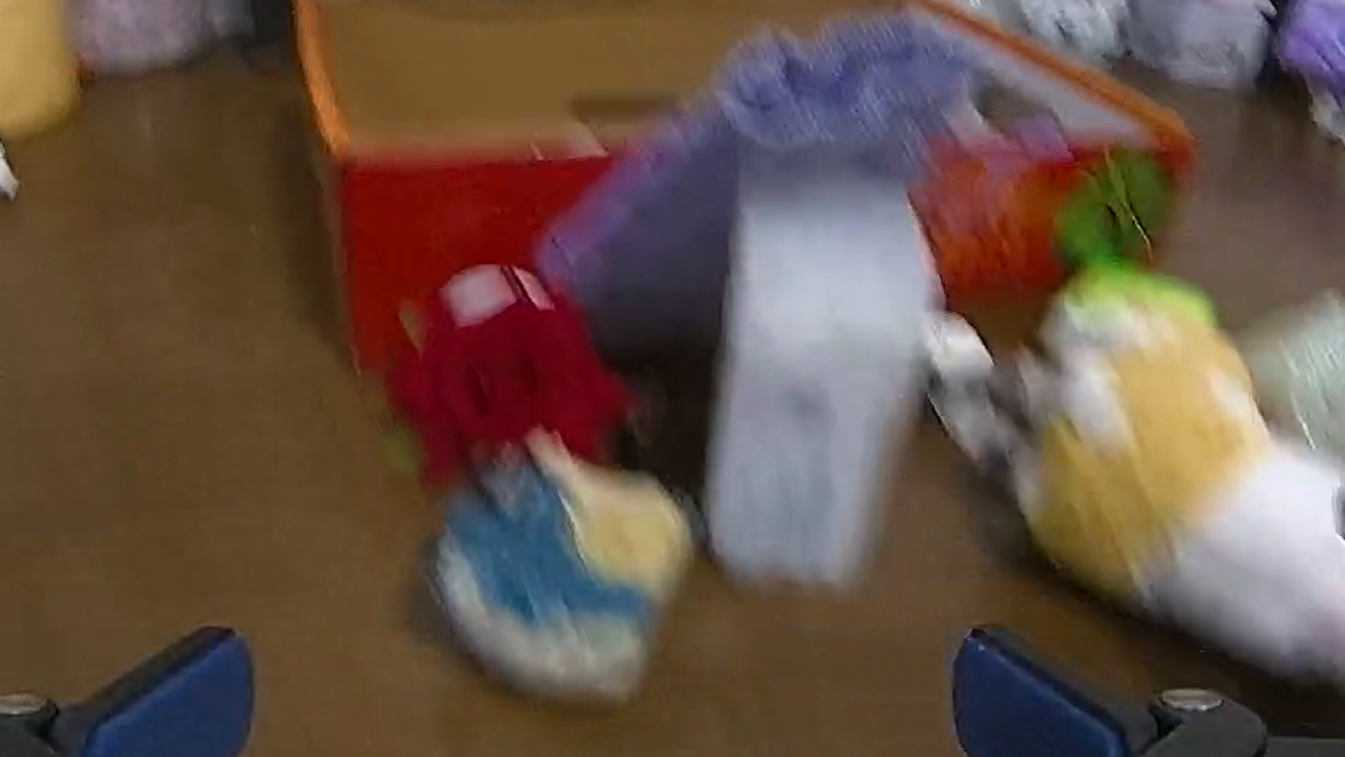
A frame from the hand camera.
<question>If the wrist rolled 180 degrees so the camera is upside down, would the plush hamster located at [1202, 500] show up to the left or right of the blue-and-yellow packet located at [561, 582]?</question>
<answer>left</answer>
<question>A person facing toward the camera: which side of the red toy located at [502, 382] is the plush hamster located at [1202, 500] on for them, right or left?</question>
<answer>left</answer>
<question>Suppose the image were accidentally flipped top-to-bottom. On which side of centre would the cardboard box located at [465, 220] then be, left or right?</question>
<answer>left</answer>
